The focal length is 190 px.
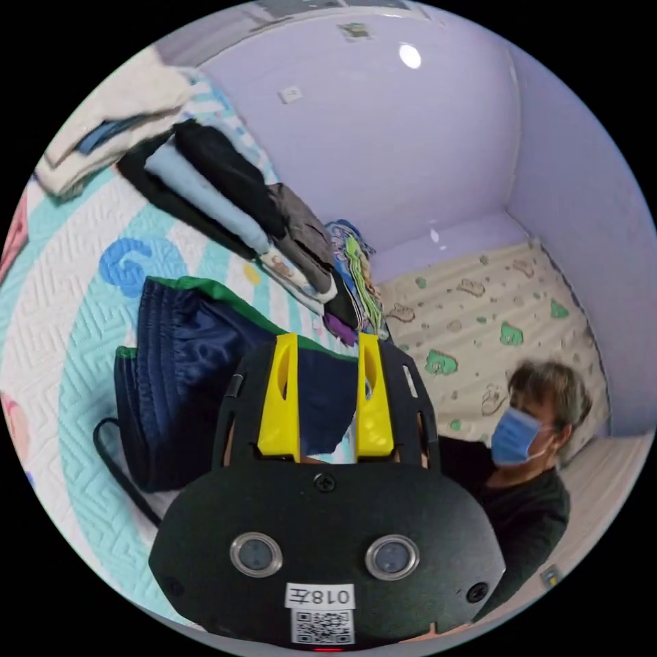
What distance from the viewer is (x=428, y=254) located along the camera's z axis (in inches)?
73.02

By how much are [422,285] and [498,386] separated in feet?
3.85

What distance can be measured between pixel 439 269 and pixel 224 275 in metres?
1.95

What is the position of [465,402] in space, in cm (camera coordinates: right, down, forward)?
(113.1, 57.3, 131.2)

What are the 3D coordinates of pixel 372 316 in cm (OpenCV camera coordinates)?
(30.0, -11.9, 134.2)

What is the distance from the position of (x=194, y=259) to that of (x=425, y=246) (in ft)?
7.40

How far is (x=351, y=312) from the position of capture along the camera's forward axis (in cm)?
106.7

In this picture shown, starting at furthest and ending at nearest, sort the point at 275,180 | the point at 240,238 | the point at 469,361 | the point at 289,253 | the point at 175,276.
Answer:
1. the point at 469,361
2. the point at 275,180
3. the point at 289,253
4. the point at 240,238
5. the point at 175,276

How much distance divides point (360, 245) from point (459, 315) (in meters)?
1.15

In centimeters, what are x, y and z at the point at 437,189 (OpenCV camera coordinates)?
(108.5, -144.6, 143.9)

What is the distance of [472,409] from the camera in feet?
4.17

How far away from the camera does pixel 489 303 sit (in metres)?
1.40

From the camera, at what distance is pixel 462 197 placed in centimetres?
150.8

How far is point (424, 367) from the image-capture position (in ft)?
4.91

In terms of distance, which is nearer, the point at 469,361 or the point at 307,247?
the point at 307,247

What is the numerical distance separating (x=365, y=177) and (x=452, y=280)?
1237 mm

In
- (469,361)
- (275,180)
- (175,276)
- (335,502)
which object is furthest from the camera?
(469,361)

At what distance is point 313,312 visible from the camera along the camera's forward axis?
2.713ft

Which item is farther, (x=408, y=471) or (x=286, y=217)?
(x=286, y=217)

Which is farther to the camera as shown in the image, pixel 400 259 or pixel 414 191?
pixel 400 259

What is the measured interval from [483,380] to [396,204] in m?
1.80

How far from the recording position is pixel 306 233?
1.920 ft

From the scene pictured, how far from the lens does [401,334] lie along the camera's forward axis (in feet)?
5.42
